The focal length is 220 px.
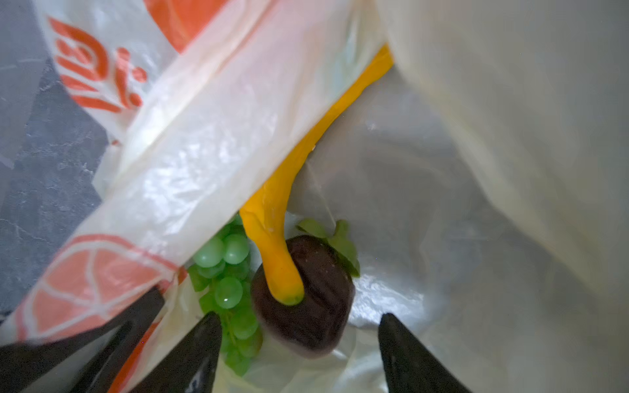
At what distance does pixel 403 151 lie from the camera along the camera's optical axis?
0.143 metres

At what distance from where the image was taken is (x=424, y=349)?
70 mm

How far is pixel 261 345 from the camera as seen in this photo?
0.166 metres

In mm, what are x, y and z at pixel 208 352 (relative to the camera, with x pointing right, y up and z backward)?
(-34, -54, -81)

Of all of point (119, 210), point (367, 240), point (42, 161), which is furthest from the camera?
point (42, 161)

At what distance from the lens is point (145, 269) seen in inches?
2.55

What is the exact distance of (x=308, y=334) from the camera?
11.0cm

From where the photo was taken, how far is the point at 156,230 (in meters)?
0.062

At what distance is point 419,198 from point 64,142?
36.5cm

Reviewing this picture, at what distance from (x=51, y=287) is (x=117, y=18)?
0.077 metres

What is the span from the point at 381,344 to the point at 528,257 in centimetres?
10.2

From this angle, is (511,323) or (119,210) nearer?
(119,210)

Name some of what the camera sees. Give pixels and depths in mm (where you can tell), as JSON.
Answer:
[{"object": "glossy dark brown fruit", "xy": [306, 316], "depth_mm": 110}, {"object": "long yellow banana", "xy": [279, 240]}]

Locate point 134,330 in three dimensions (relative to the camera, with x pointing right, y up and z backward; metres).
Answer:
(-0.081, -0.061, -0.107)

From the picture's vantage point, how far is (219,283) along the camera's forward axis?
0.483 ft

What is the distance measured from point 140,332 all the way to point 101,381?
20 millimetres

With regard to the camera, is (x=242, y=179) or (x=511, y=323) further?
(x=511, y=323)

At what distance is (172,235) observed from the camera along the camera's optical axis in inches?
2.49
